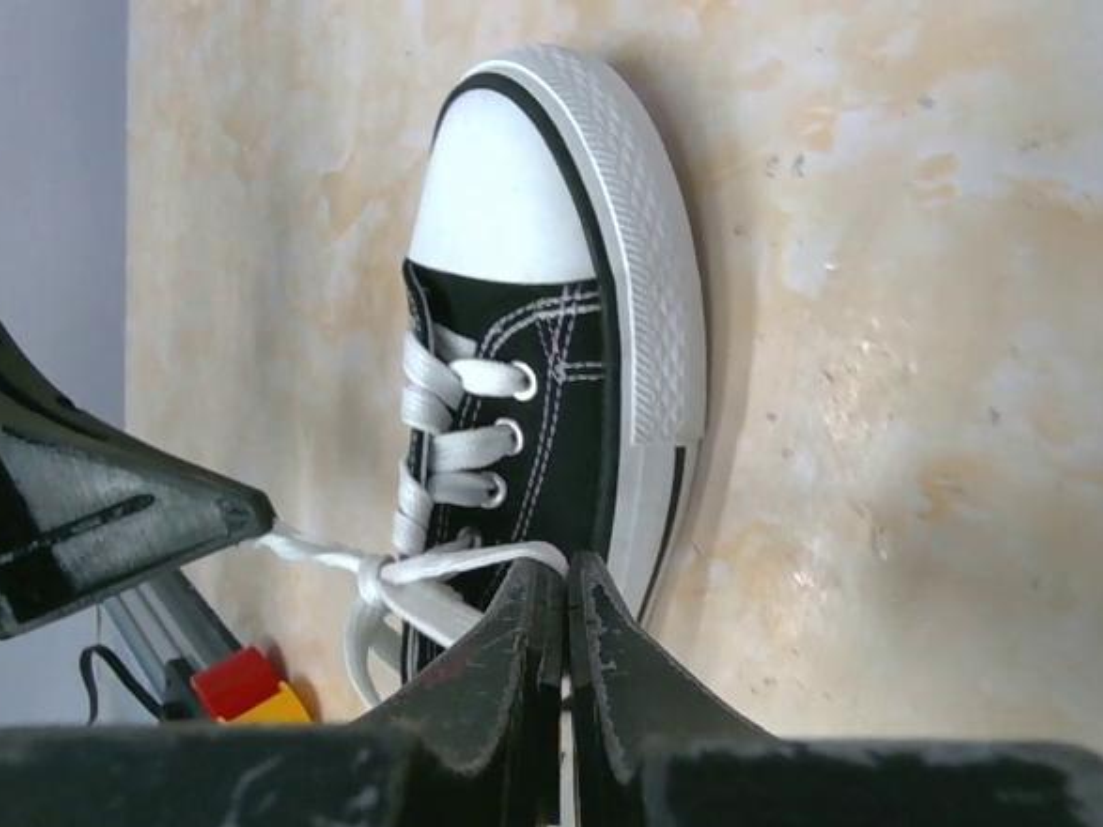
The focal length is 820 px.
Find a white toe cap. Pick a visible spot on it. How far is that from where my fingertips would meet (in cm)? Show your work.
Where the fingertips would meet: at (564, 569), depth ≈ 14.9 cm
White toe cap: at (500, 234), depth ≈ 19.0 cm
Ahead = object depth - fingertip depth = 19.0 - 14.9 = 4.1 cm
Right of the fingertips ≈ -1.6 cm
Down from the fingertips ≈ -7.3 cm
Distance = √(ahead² + right² + down²) = √(4.1² + (-1.6)² + (-7.3)²) = 8.5 cm
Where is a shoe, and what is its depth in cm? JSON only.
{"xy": [555, 361], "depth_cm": 18.7}
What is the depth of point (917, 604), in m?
0.161
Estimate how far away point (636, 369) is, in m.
0.179
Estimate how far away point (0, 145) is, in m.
0.541
